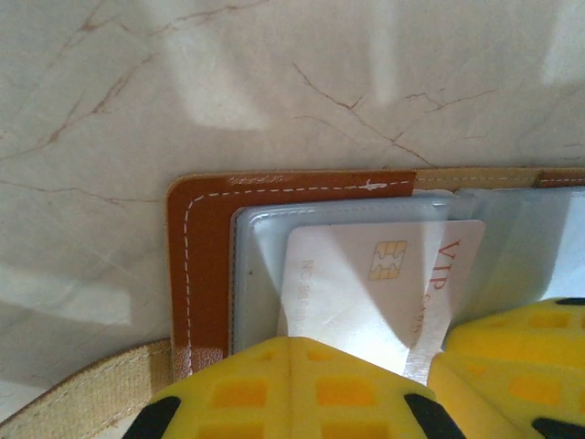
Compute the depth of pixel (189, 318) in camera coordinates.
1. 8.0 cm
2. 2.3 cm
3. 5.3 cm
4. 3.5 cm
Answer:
1
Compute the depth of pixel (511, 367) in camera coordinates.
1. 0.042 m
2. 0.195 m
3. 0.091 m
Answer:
3
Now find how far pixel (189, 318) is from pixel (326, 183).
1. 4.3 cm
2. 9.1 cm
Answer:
1
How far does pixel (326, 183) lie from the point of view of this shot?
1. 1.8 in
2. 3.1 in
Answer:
2
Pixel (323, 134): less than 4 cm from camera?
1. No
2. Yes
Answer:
1
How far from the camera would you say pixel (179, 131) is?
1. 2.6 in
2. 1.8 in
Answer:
1
